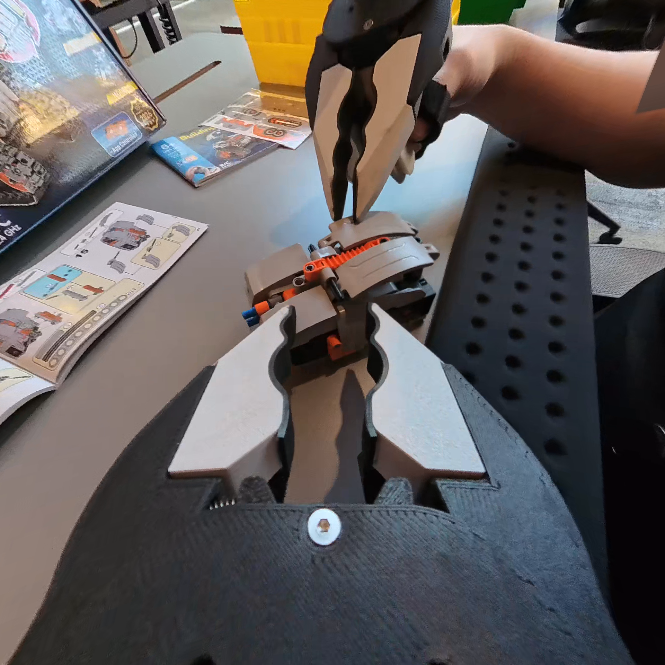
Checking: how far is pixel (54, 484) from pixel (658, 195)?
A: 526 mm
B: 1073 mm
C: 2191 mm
C
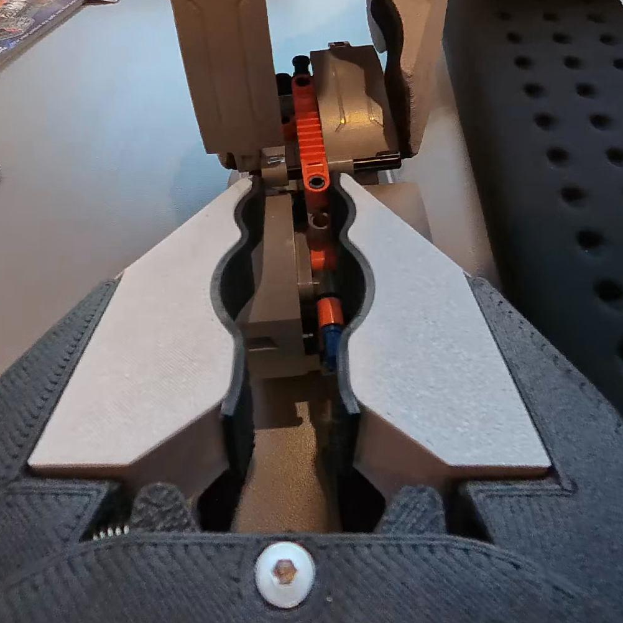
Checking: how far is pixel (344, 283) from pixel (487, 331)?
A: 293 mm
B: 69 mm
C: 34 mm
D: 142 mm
C
